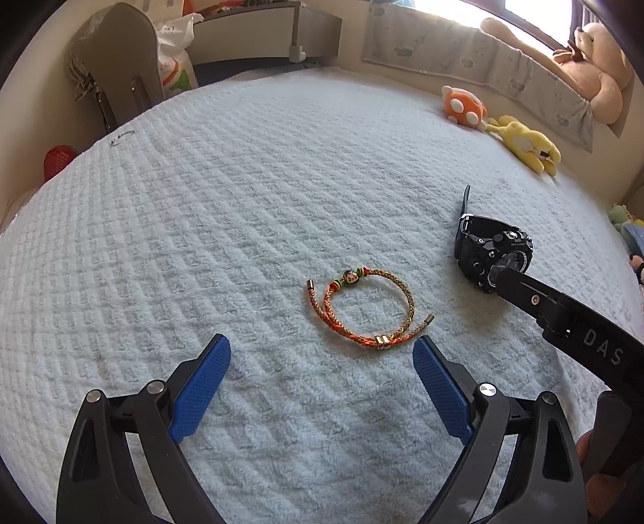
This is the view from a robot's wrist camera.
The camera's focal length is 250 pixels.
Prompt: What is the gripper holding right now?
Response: Nothing

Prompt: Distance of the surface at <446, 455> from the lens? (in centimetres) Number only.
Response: 9.0

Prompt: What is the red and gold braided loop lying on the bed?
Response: A braided bracelet

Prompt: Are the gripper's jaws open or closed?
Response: The gripper's jaws are open.

